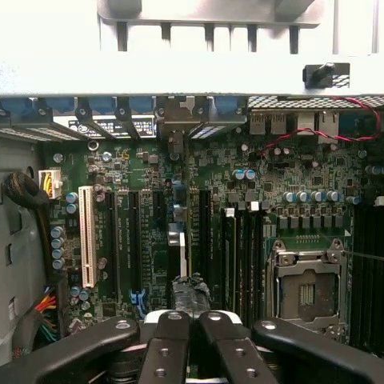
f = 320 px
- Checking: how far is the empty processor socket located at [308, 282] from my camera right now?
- 29.4 cm
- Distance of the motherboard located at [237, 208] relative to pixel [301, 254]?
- 7.7 cm
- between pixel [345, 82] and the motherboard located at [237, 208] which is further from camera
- the motherboard located at [237, 208]
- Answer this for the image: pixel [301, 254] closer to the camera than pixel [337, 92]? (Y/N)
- N
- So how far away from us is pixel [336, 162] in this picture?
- 29.0 cm
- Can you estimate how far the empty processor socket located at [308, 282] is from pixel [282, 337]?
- 21.6 cm
